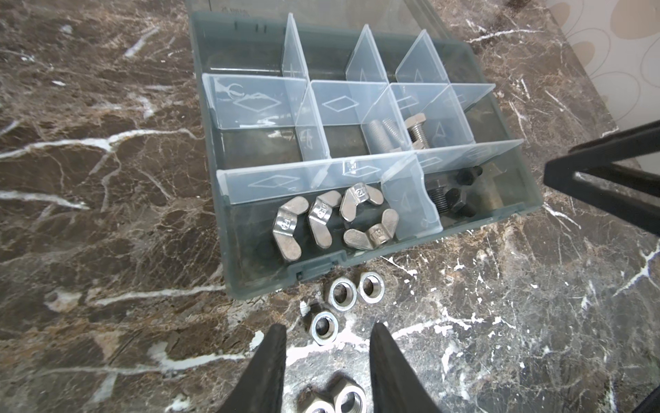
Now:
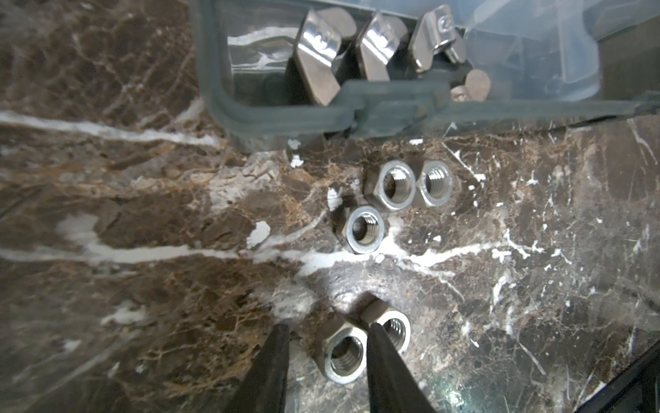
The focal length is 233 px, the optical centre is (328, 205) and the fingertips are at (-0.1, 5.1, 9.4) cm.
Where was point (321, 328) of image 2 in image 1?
[301, 405]
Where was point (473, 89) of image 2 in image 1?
[387, 223]
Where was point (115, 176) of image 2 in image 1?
[178, 316]
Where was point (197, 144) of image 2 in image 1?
[220, 289]
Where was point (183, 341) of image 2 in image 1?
out of view
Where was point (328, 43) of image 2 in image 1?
[290, 223]
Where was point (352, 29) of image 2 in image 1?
[305, 206]
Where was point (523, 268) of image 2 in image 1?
[467, 338]
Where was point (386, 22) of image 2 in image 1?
[322, 203]
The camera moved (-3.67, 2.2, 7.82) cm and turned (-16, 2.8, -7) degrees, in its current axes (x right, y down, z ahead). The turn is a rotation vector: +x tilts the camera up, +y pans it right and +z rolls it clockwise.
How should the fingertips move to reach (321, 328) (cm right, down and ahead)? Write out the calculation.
In image 1: (301, 405)
Lens distortion: small
With the camera's turn undone = (301, 405) rotated by (16, -2.8, 7) degrees = (278, 309)
Disparity in x = 278 - 321 = -43 px
Pixels from centre = 278 - 328 = -50 px
Depth = (focal length · move right - pixels from centre · move ahead) / disparity = (233 · (-3.67) - (-50) · 7.82) / (-43) = (-855.11 - (-391)) / (-43) = -464.11 / (-43) = 10.8 cm
Right of the camera ≈ -0.3 cm
Down from the camera ≈ 5.3 cm
Offset = (right, down, depth) - fingertips = (-0.3, 5.3, 10.8) - (-0.1, 5.1, 9.4) = (-0.2, 0.2, 1.4) cm
Would the fingertips close on that exact spot? maybe
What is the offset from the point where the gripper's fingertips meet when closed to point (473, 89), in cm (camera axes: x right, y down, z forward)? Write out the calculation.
In image 1: (387, 223)
Lens distortion: small
With the camera's turn undone = (387, 223) rotated by (16, -2.8, 7) degrees = (377, 164)
Disparity in x = 377 - 473 = -96 px
Pixels from centre = 377 - 328 = 49 px
Depth = (focal length · move right - pixels from centre · move ahead) / disparity = (233 · (-3.67) - 49 · 7.82) / (-96) = (-855.11 - 383.18) / (-96) = -1238.29 / (-96) = 12.9 cm
Right of the camera ≈ 8.1 cm
Down from the camera ≈ -6.0 cm
Offset = (right, down, depth) - fingertips = (8.1, -6.0, 12.9) - (-0.1, 5.1, 9.4) = (8.2, -11.1, 3.5) cm
Would the fingertips close on that exact spot? no
